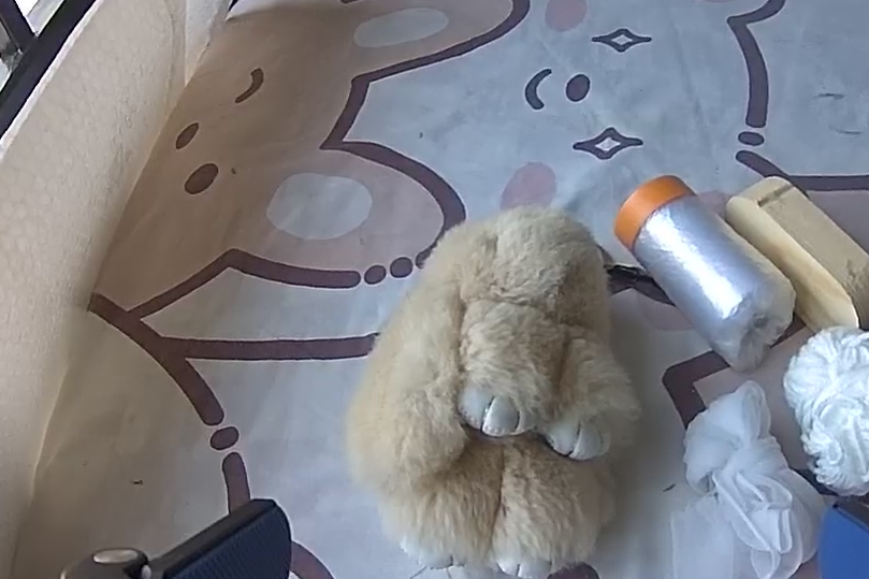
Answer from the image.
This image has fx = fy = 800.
Out of the tan plush toy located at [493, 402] and the white yarn ball, which is the smaller object in actual size?
the white yarn ball
left or right: which way does the white yarn ball go to reach the tan plush toy?
left
